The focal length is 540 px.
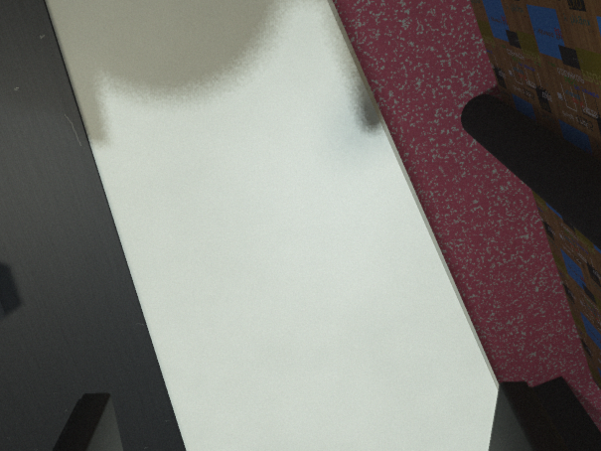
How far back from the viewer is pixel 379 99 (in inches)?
43.52

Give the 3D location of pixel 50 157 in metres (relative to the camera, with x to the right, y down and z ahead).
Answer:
(-0.108, -0.029, 0.234)

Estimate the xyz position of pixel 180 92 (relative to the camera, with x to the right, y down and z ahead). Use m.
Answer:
(-0.050, -0.055, 0.226)

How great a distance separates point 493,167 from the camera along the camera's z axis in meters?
1.182

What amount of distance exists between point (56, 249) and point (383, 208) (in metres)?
0.155

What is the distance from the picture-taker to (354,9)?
1028 millimetres

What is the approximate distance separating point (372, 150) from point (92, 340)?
0.556 feet

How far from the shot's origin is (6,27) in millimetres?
211

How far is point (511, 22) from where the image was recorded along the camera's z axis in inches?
34.56

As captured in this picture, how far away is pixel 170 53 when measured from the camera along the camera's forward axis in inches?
8.63

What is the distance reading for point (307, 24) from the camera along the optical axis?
8.53 inches

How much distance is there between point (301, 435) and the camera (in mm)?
316

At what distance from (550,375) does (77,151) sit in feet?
4.953

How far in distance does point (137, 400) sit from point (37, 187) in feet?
0.422

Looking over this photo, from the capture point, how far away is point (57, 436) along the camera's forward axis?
0.305 m

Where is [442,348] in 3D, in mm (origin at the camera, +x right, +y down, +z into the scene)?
(77, 66, 292)
